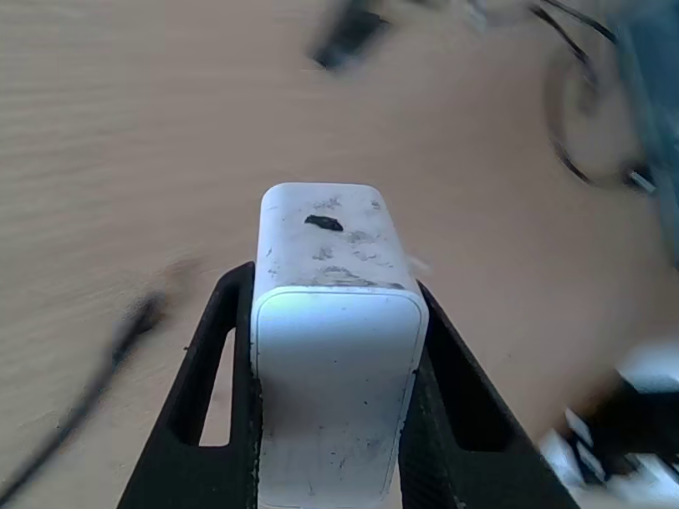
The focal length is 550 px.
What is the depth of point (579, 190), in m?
0.502
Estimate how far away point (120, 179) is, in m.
0.245
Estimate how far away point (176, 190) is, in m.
0.261
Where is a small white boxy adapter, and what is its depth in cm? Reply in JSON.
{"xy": [341, 312], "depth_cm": 9.4}
